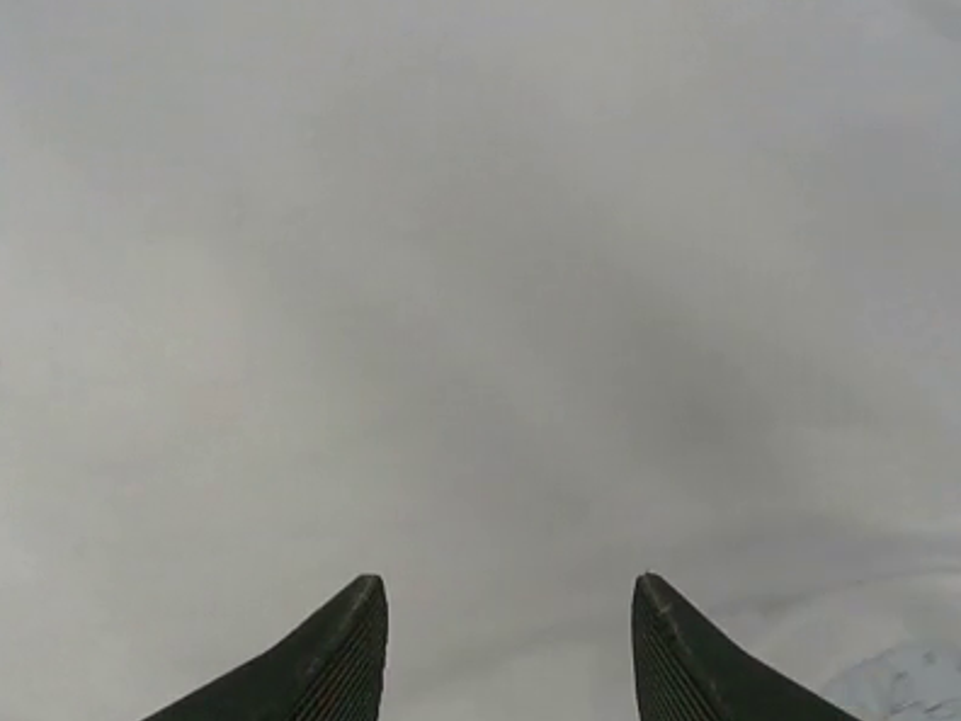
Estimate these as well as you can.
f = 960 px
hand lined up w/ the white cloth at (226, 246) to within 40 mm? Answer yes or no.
no
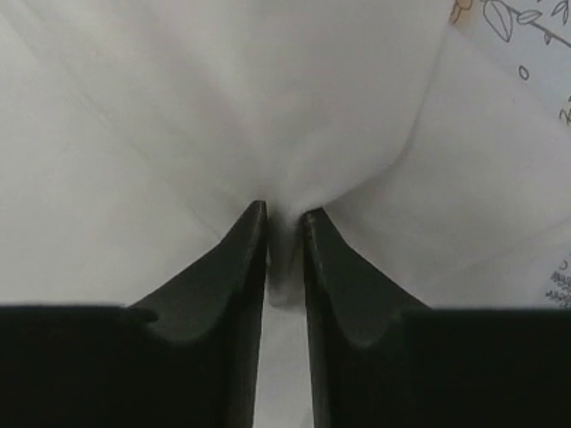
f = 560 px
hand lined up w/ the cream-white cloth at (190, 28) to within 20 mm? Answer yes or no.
no
